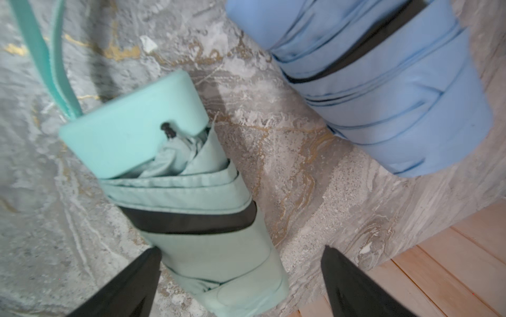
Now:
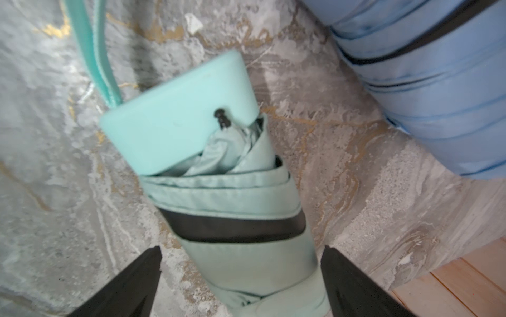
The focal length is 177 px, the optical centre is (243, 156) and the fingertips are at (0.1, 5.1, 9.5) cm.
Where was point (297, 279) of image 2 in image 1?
[253, 265]
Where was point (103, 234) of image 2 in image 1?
[72, 233]
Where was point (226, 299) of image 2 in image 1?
[189, 286]
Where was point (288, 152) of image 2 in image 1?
[246, 155]
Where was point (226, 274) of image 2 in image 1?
[186, 263]
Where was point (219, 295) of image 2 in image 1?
[182, 283]
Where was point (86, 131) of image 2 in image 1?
[51, 138]
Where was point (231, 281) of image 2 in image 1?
[191, 269]
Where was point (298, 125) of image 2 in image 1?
[253, 131]
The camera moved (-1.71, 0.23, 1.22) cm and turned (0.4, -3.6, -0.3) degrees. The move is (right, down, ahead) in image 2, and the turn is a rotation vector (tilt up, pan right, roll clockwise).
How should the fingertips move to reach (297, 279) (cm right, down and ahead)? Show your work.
Same point in image 1: (253, 265)
Lens distortion: small
Without the rotation = (253, 265) rotated by (-0.4, 3.6, 0.3) degrees = (264, 267)
Parallax in x = 264 - 297 = -33 px
Pixels from centre = 264 - 243 = 21 px
Depth = (focal length · move right - pixels from centre · move ahead) / parallax = (177 · (-1.71) - 21 · 1.22) / (-33) = (-302.67 - 25.62) / (-33) = -328.29 / (-33) = 9.9 cm
Right of the camera ≈ 3.1 cm
Down from the camera ≈ 6.5 cm
From the fingertips = (right, down, depth) - fingertips = (3.1, 6.5, 9.9) - (0.1, 5.1, 9.5) = (3.0, 1.4, 0.4) cm
Between the fingers? maybe
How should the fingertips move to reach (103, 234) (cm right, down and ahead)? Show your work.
Same point in image 1: (72, 233)
Lens distortion: small
Without the rotation = (72, 233) rotated by (-0.4, 3.6, 0.3) degrees = (91, 229)
Parallax in x = 91 - 103 = -12 px
Pixels from centre = 91 - 243 = -152 px
Depth = (focal length · move right - pixels from centre · move ahead) / parallax = (177 · (-1.71) - (-152) · 1.22) / (-12) = (-302.67 - (-185.44)) / (-12) = -117.23 / (-12) = 9.8 cm
Right of the camera ≈ -7.7 cm
Down from the camera ≈ 4.1 cm
From the fingertips = (right, down, depth) - fingertips = (-7.7, 4.1, 9.8) - (0.1, 5.1, 9.5) = (-7.8, -1.0, 0.3) cm
Between the fingers? no
